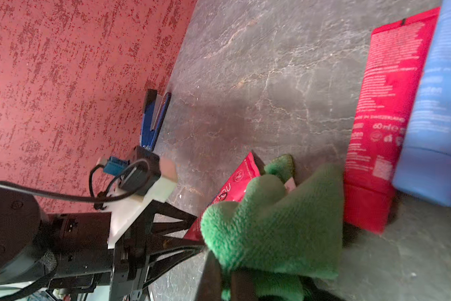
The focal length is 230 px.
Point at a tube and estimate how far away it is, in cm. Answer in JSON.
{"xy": [400, 41], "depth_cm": 16.6}
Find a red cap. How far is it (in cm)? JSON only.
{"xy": [366, 208], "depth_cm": 14.3}
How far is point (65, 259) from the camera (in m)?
0.213
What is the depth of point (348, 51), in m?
0.210
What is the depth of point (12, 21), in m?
0.537
